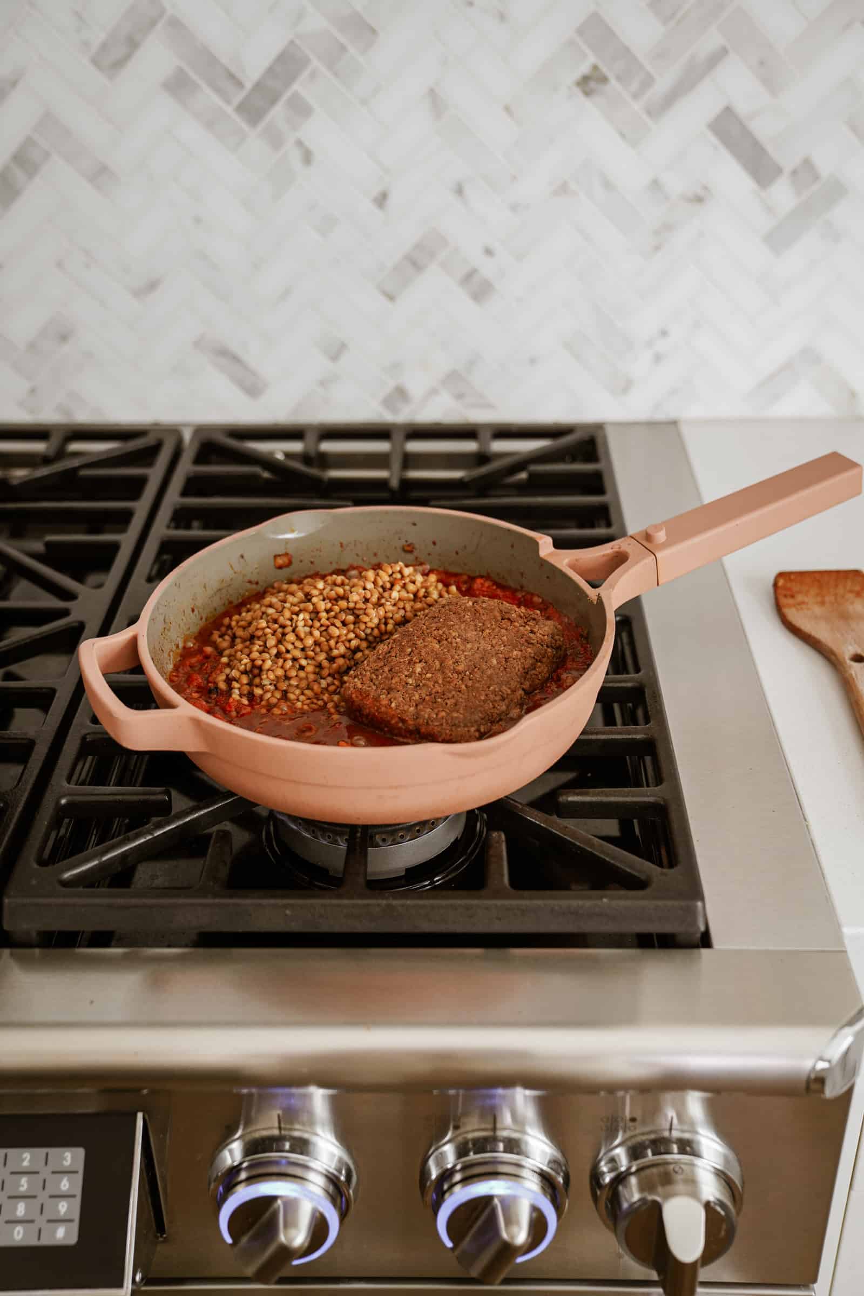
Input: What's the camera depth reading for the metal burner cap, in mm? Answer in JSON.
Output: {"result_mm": 924}
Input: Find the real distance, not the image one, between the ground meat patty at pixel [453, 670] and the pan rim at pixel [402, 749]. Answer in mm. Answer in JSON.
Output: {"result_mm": 106}
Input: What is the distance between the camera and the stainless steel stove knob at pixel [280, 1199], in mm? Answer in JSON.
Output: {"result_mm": 827}
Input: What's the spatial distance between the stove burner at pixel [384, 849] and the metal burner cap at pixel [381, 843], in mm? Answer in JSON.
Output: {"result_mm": 4}
